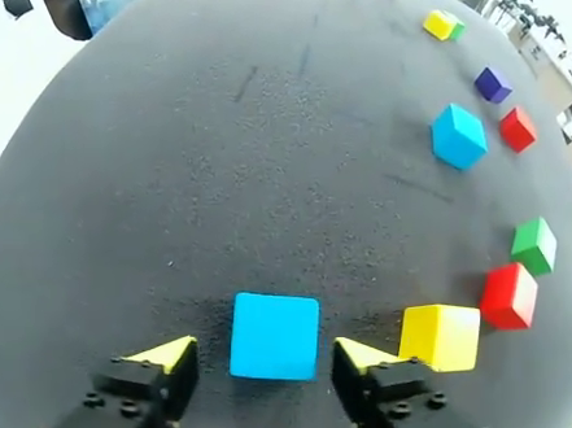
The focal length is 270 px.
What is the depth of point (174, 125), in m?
0.149
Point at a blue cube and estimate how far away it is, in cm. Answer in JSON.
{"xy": [275, 327], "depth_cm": 9.6}
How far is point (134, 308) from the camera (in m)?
0.118
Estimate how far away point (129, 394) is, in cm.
6.3
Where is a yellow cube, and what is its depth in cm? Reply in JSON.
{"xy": [440, 333], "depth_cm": 9.5}
